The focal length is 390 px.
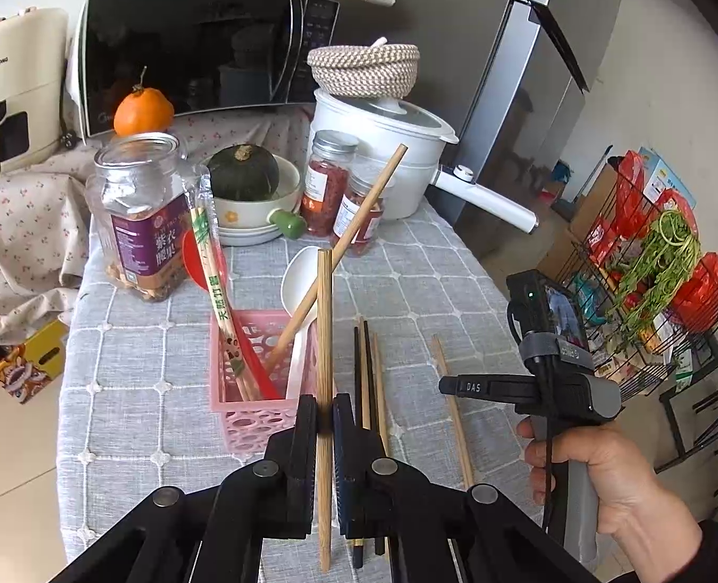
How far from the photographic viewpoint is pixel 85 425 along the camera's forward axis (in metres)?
0.195

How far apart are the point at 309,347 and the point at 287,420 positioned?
0.179 ft

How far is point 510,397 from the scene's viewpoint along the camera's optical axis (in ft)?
0.664

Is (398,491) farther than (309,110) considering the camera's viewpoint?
No

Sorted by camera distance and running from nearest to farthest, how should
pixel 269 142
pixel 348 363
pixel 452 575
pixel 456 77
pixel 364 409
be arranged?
pixel 452 575 < pixel 364 409 < pixel 348 363 < pixel 456 77 < pixel 269 142

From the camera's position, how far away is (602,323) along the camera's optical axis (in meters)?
0.497

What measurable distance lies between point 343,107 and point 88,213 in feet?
1.479

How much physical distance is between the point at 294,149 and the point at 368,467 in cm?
74.8

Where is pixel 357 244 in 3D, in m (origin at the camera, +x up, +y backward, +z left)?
(0.066, -0.446, 0.002)

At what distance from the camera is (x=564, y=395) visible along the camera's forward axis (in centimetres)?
17.3

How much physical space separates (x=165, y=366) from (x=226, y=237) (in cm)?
18.0

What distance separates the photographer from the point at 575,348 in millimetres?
193

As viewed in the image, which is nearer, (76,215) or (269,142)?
(76,215)

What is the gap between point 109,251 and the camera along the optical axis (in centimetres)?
27.4

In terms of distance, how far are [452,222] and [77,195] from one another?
747 mm

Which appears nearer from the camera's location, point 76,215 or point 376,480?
point 376,480

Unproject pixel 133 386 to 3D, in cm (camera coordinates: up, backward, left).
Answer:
(-8.6, -24.0, 21.0)

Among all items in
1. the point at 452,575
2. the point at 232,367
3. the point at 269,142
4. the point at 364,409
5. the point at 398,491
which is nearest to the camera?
the point at 452,575

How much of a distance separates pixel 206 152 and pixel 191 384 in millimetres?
483

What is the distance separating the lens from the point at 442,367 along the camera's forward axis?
0.363 meters

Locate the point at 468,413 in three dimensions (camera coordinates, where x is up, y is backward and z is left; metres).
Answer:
(-0.131, -0.328, -0.124)

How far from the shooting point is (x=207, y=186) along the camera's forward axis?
17.6 centimetres

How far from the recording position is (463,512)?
5.7cm
